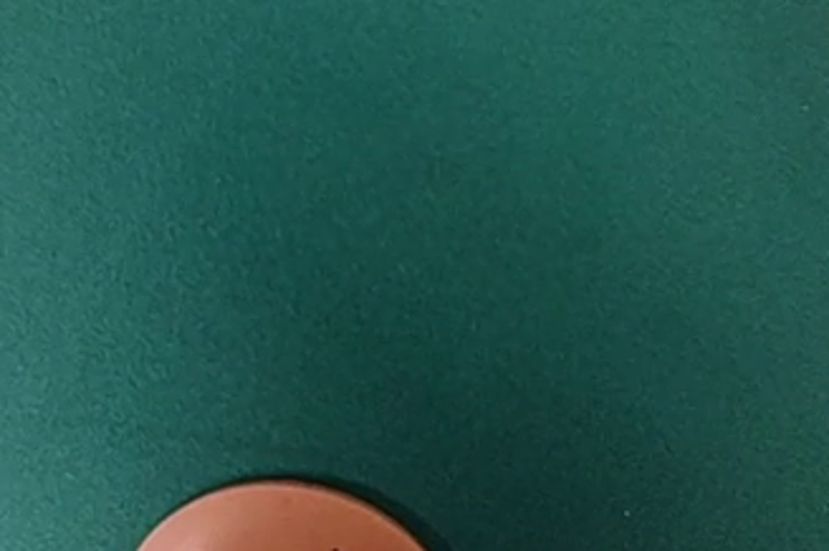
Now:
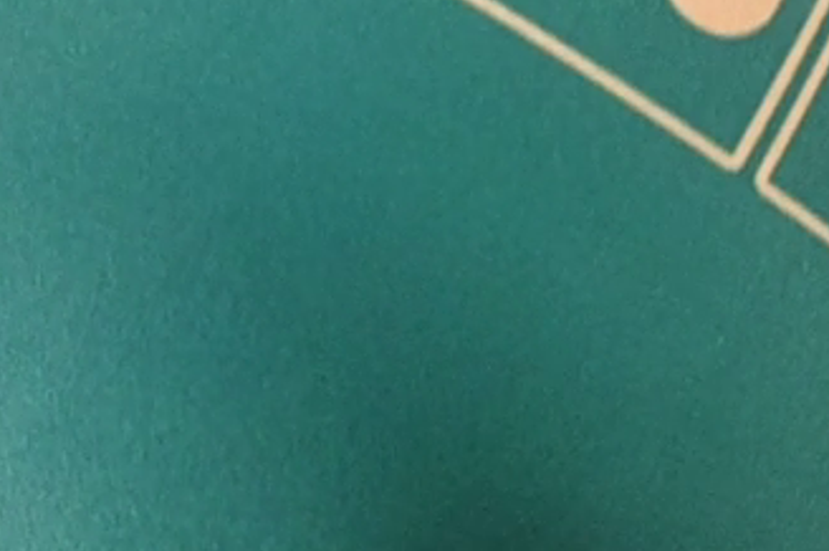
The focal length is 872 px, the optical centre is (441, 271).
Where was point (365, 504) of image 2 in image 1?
[496, 227]
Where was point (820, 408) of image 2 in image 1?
out of view
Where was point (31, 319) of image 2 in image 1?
[198, 53]
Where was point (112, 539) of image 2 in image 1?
[254, 259]
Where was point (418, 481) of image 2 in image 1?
[545, 208]
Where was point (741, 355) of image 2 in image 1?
[824, 123]
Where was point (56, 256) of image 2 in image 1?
out of view
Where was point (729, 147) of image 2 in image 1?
out of view
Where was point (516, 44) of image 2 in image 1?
out of view
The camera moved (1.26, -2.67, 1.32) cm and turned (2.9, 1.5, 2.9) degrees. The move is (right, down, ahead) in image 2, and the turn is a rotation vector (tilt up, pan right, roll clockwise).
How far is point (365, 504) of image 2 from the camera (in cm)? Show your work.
Same point in image 1: (496, 227)
Lens distortion: small
Corrected for the turn = (496, 227) rotated by (-2.9, -1.5, -2.9) degrees = (472, 269)
Parallax in y = 269 − 504 = -235 px
Pixels from centre = 269 − 271 = -2 px
Depth = (focal length × move down − pixels from centre × move ahead) / parallax = (872 × (-2.67) − (-2) × 1.32) / (-235) = (-2328.24 − (-2.64)) / (-235) = -2325.6 / (-235) = 9.9 cm
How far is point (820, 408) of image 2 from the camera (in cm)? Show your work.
Same point in image 1: out of view, so can't triangulate
Estimated depth ≈ 9.9 cm
